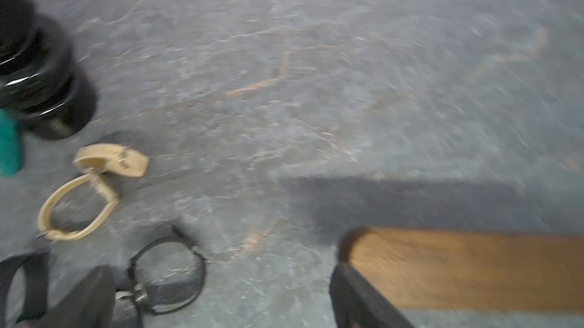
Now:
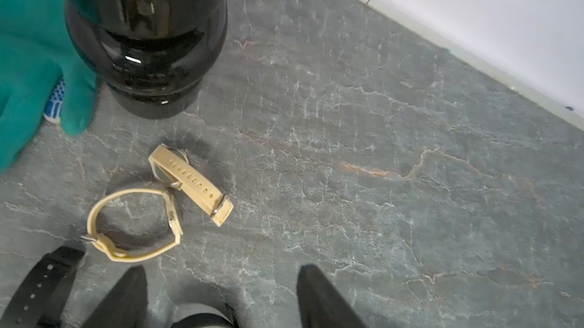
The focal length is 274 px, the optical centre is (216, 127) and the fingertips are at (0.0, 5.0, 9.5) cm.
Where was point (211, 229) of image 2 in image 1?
[143, 186]
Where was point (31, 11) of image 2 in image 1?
out of view
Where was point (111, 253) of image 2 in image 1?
[65, 234]
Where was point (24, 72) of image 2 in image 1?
out of view
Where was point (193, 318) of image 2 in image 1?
[145, 249]
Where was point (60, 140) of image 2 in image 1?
[4, 186]
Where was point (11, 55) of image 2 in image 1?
out of view
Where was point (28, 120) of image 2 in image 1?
out of view
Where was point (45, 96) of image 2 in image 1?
out of view
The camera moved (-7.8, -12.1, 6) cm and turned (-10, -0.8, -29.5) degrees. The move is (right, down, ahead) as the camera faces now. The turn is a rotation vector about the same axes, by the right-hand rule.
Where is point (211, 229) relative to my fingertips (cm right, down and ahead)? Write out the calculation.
Same point in image 1: (143, 186)
Lens distortion: small
Without the rotation = (143, 186) rotated by (10, 0.8, 29.5) degrees = (140, 98)
Shift in y = 98 - 229 = -131 px
Pixels from centre = 98 - 127 = -29 px
Depth = (focal length * move down - pixels from centre * move ahead) / shift = (274 * (-12.1) - (-29) * 6) / (-131) = (-3315.4 - (-174)) / (-131) = -3141.4 / (-131) = 24.0 cm
Right of the camera ~ -0.4 cm
Down from the camera ~ 8.4 cm
From the fingertips = (right, down, depth) - fingertips = (-0.4, 8.4, 24.0) - (0.0, 5.0, 9.5) = (-0.4, 3.4, 14.5) cm
Would the fingertips close on that exact spot? no
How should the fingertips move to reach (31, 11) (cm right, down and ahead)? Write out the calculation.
Same point in image 1: out of view, so can't triangulate
Depth ~ 23.7 cm
Right of the camera ~ -16.0 cm
Down from the camera ~ -9.4 cm
From the fingertips = (right, down, depth) - fingertips = (-16.0, -9.4, 23.7) - (0.0, 5.0, 9.5) = (-16.0, -14.4, 14.2) cm
Would the fingertips close on that exact spot? no
